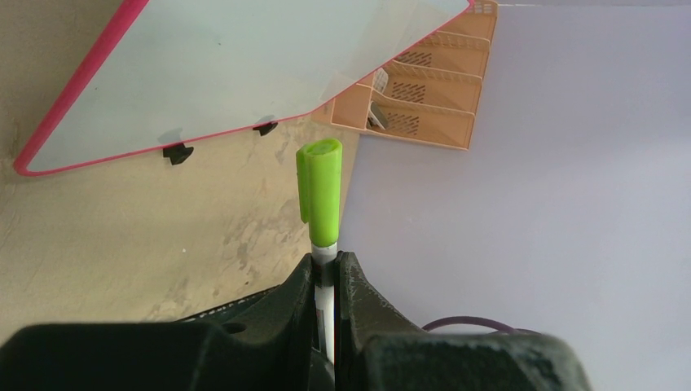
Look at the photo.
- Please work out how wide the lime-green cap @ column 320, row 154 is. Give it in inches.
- 0.5 in
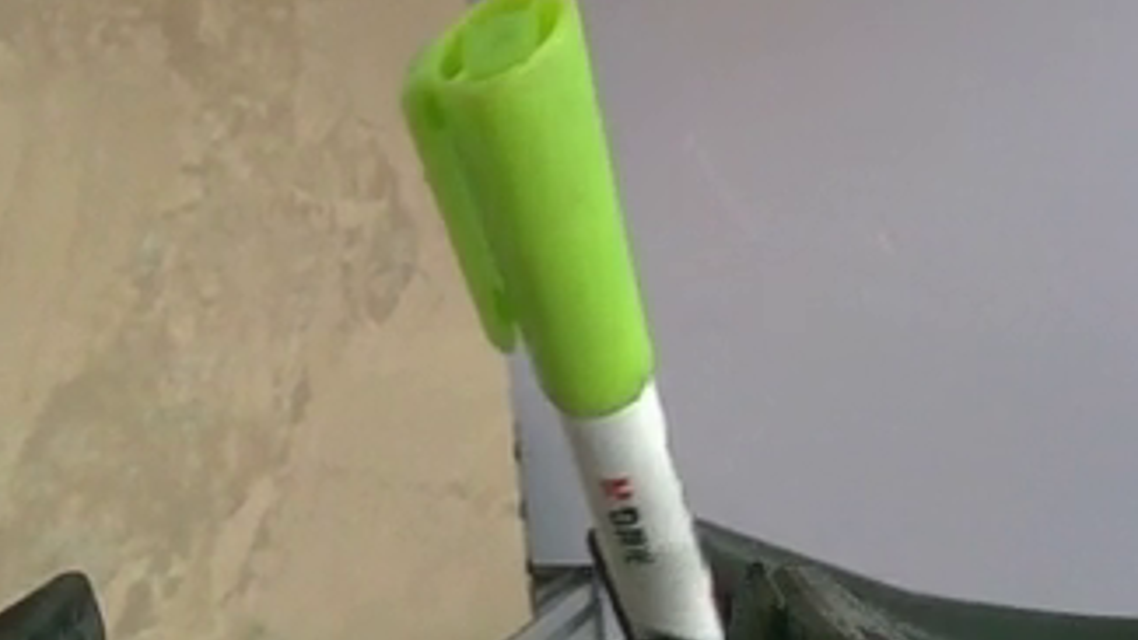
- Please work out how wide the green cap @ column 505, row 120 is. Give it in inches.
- 0.5 in
